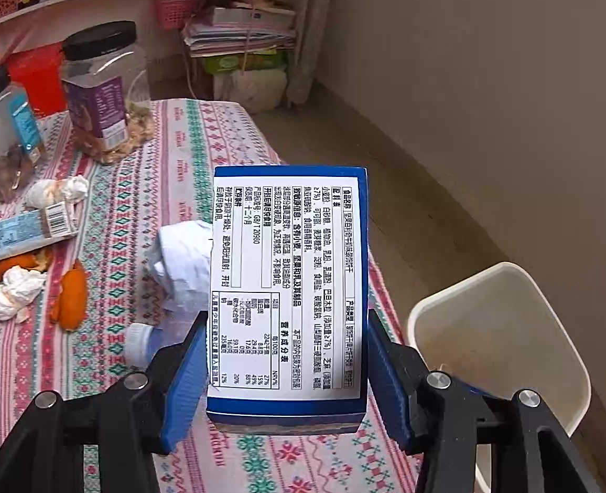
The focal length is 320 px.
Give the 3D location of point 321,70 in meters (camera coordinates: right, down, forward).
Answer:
(0.069, -0.599, 0.988)

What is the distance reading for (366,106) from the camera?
872 mm

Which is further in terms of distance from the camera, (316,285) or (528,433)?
(316,285)

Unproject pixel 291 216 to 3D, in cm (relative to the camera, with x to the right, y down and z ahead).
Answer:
(-0.4, -1.0, 11.3)

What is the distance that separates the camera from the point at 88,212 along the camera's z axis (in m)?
0.302

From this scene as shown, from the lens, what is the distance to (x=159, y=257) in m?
0.205

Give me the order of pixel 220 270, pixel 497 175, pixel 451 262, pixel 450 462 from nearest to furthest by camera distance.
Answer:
pixel 450 462 → pixel 220 270 → pixel 497 175 → pixel 451 262

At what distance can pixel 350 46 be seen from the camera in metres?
0.835

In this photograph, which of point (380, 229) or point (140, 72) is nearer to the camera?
point (140, 72)

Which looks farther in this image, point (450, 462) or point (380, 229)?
point (380, 229)

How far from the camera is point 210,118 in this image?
1.447ft

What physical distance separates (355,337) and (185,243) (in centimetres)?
14.5

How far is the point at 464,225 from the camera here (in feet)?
2.285

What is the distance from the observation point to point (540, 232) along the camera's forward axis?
0.526m

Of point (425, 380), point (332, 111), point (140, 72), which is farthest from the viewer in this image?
point (332, 111)

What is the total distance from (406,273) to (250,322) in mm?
600

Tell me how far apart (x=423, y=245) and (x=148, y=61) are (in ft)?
3.744

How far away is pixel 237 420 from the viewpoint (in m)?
0.105

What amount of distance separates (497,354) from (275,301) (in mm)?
429

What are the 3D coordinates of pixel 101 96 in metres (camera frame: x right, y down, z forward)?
(-0.222, -0.166, 0.279)

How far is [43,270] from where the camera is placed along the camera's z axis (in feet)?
0.784

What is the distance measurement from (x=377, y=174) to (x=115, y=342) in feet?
2.554

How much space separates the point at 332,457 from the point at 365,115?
88.9 centimetres
